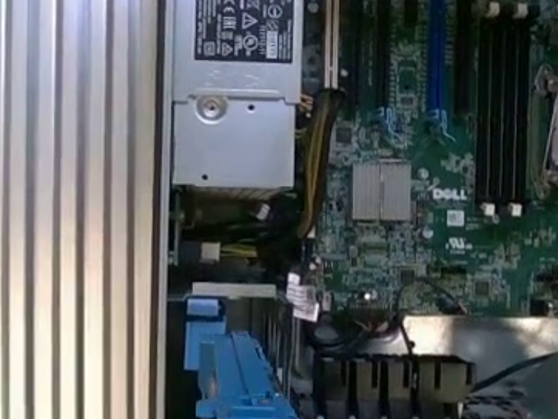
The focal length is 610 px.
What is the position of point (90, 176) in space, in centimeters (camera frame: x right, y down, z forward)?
(-14.9, -2.6, 46.6)

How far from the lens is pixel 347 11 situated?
1.557 ft

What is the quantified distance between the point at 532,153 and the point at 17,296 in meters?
0.416

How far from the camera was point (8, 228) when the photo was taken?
0.459 metres

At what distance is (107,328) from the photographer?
46.4 cm

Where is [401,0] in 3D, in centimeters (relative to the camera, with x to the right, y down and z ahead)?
(9.2, -16.0, 48.6)

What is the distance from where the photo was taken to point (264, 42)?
31.9 centimetres

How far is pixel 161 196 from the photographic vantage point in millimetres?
307

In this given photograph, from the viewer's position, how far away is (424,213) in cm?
48.3

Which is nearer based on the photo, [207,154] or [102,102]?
[207,154]

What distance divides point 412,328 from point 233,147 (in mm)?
251

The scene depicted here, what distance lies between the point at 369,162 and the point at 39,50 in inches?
10.69

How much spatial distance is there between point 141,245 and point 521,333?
31.2cm

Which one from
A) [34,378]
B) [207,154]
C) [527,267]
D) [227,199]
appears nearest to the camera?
[207,154]

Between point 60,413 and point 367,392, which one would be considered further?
point 60,413

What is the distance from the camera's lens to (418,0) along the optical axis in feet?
1.600

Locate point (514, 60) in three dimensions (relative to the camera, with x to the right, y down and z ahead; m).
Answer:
(0.178, -0.113, 0.493)

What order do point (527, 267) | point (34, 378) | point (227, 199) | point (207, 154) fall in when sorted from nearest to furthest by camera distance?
point (207, 154)
point (227, 199)
point (34, 378)
point (527, 267)

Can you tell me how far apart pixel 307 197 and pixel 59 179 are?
20.6 cm

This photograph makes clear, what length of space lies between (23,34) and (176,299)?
276 millimetres

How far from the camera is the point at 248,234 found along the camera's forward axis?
394mm

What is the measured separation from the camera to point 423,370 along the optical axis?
1.331ft

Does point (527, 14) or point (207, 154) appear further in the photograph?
point (527, 14)
